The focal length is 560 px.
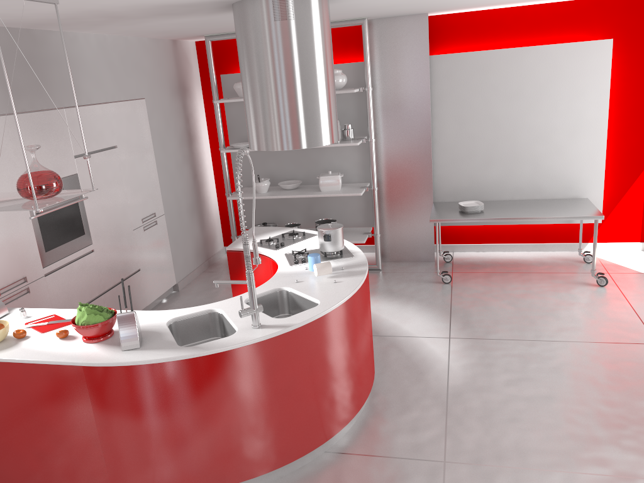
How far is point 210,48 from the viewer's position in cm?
583

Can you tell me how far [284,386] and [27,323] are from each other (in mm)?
1553

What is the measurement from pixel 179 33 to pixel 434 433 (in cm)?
427

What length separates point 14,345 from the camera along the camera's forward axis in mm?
2949

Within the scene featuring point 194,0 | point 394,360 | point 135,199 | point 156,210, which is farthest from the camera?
point 156,210

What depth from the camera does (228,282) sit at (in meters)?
2.87

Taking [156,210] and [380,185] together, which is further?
[380,185]

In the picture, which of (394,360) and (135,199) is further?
(135,199)

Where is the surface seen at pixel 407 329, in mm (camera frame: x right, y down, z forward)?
(722, 743, 4688)

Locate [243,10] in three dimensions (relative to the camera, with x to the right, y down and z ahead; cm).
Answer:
(-50, -146, 353)

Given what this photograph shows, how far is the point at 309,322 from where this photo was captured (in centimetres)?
296

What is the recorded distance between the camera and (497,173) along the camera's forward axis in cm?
586

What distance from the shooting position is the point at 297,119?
143 inches

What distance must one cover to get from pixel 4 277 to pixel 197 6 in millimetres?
2214

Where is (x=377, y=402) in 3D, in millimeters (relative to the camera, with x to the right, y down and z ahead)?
(366, 1069, 3709)

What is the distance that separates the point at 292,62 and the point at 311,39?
193 millimetres

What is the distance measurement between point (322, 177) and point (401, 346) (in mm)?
2183

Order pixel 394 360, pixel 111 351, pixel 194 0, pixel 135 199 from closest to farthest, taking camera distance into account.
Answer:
pixel 111 351 → pixel 194 0 → pixel 394 360 → pixel 135 199

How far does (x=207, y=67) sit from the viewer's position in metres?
6.55

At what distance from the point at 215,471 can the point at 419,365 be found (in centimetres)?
179

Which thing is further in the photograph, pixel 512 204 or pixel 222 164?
pixel 222 164

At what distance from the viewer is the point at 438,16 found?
5814 mm

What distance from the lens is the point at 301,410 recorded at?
3.03 m
